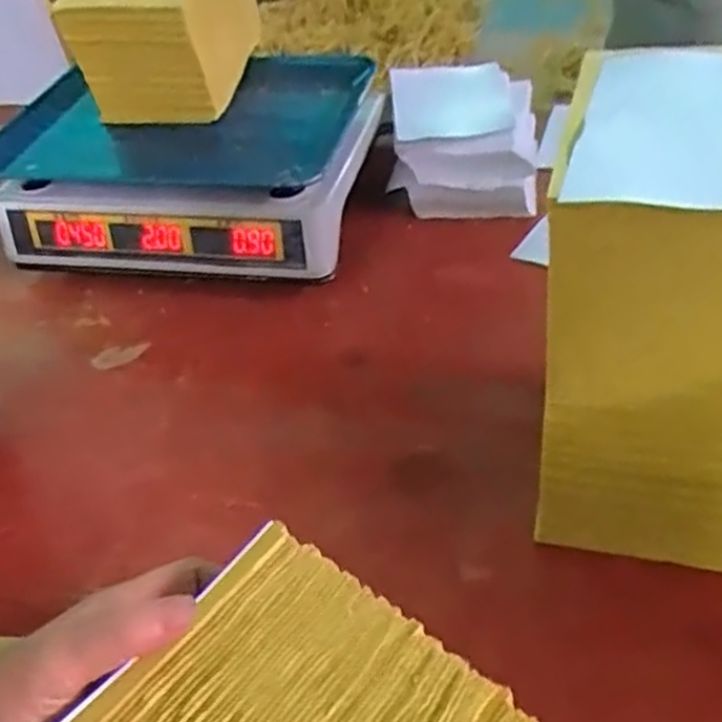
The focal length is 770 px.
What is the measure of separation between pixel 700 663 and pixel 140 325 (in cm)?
51.6

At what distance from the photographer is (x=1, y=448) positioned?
1.881ft

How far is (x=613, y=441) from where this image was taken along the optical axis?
406mm

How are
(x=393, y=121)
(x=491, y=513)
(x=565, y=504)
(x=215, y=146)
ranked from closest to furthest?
(x=565, y=504) < (x=491, y=513) < (x=215, y=146) < (x=393, y=121)

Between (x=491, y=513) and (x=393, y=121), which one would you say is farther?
(x=393, y=121)

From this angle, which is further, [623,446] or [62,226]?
[62,226]

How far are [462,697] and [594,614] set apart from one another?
16.8cm

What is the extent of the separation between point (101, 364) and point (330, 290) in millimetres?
202

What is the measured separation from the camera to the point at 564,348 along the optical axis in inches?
14.90

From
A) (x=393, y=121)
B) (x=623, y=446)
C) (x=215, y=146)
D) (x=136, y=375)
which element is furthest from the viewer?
(x=393, y=121)

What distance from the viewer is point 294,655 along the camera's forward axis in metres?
0.32

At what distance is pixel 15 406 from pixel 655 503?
1.541ft

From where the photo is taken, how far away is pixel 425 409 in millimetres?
583

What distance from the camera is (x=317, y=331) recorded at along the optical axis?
2.128 ft

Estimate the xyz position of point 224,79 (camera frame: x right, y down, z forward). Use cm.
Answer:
(-13.1, -26.9, 75.6)

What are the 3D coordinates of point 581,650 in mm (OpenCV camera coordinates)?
(121, 158, 415)

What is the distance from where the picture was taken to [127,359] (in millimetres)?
659

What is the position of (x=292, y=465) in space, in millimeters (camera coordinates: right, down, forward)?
(-48, 73, 541)

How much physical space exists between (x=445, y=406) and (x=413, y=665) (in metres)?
0.30

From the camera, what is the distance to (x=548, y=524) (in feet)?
1.50

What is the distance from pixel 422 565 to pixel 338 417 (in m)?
0.14

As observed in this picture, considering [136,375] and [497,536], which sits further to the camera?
[136,375]

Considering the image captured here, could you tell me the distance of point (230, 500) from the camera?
0.53 m
